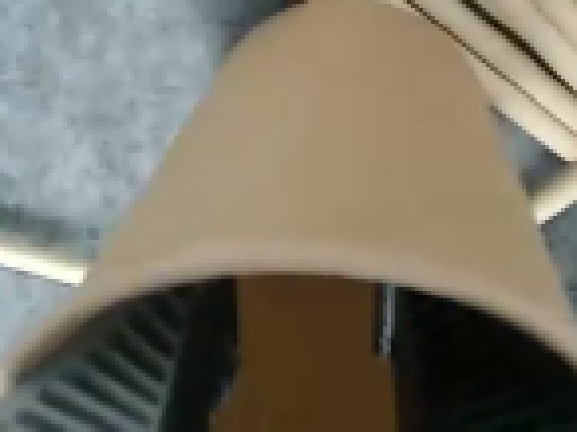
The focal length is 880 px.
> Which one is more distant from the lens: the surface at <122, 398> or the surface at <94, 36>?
the surface at <94, 36>
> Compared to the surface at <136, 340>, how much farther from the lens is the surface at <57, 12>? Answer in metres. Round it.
0.06 meters
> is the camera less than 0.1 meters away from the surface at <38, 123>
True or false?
false
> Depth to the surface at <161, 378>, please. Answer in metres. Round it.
0.10 meters
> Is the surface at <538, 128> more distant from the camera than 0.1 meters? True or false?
true
